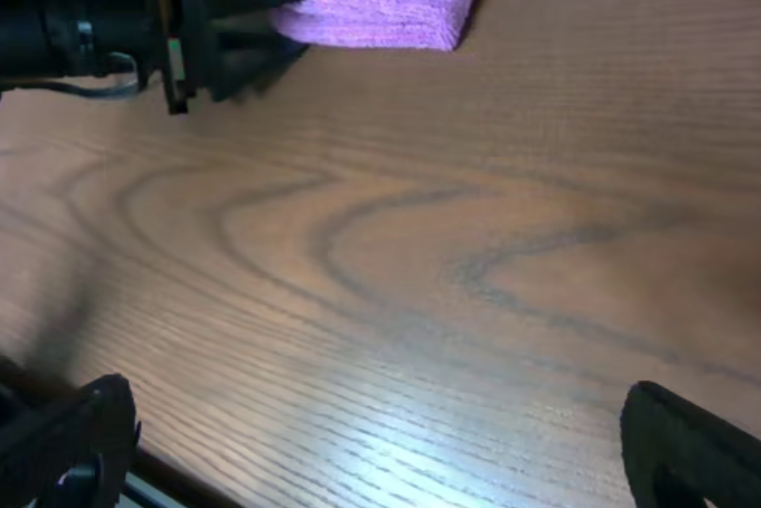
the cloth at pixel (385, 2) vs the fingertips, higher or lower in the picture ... Higher.
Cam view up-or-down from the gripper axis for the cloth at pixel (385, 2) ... Up.
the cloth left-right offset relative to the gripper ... 6 mm right.
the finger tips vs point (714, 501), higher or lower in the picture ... Higher.
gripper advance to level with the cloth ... 266 mm.
